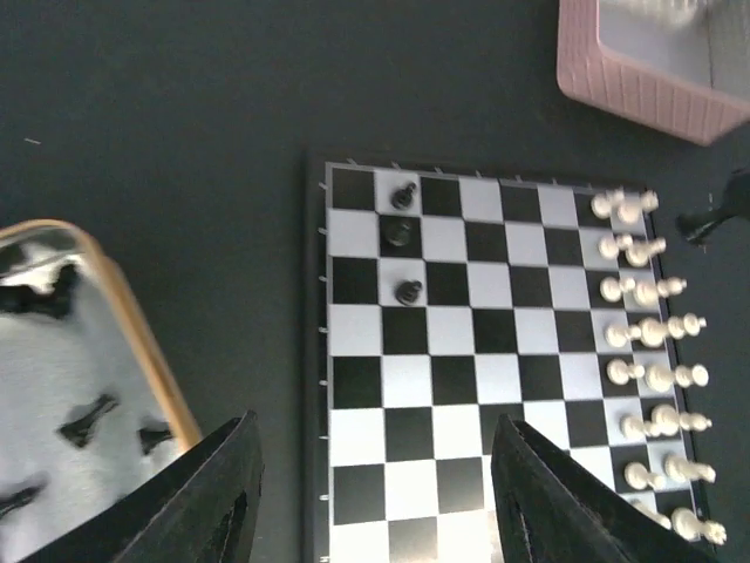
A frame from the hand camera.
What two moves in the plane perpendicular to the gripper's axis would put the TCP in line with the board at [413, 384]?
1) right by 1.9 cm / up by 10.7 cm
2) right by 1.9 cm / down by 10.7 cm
2
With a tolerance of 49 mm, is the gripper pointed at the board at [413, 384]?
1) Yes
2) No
2
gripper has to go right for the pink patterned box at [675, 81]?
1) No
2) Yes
2
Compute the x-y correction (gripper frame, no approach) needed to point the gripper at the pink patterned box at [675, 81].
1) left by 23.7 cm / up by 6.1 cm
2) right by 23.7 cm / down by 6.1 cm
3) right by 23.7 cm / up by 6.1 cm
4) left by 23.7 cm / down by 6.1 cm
3
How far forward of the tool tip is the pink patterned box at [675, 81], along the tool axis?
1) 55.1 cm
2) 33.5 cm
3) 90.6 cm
2
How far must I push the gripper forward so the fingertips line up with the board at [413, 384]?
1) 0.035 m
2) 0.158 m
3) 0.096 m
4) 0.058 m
2
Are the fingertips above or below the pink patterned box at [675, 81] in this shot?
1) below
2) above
1
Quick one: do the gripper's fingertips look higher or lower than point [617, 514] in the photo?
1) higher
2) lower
1
